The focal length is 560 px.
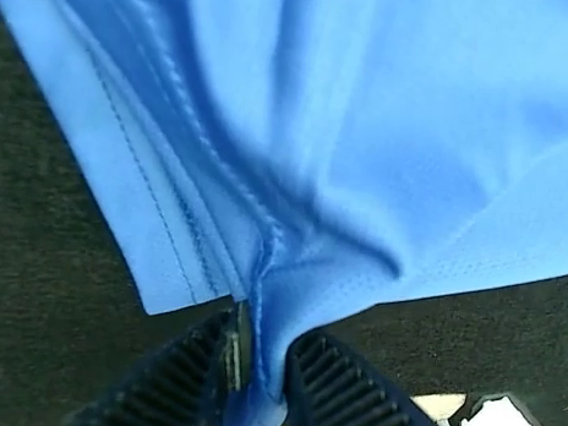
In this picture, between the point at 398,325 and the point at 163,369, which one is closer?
the point at 163,369

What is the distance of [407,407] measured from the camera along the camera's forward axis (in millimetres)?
93

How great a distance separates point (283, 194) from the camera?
12.6cm

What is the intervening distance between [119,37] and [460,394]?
0.564 feet

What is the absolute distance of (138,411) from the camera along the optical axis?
0.296 feet

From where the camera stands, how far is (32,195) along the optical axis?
0.145 meters

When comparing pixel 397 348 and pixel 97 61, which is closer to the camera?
pixel 97 61

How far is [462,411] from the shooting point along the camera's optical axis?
0.215 metres

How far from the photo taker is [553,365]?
202 mm

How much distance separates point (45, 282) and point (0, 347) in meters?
0.032

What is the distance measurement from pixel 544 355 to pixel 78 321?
0.524 feet

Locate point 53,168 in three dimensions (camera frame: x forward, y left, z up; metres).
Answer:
(0.141, 0.057, 0.011)

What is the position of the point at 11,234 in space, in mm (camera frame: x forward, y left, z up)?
(152, 72, -6)

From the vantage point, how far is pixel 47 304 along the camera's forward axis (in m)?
0.167

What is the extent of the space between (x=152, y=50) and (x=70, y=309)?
90 millimetres

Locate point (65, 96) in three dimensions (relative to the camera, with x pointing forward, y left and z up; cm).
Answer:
(12.1, 4.6, 2.5)

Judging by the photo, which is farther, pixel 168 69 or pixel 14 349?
pixel 14 349

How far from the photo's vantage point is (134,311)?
0.563ft

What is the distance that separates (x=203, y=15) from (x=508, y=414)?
188mm

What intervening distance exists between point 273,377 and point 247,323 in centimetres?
1.3

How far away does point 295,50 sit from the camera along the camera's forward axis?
0.115m
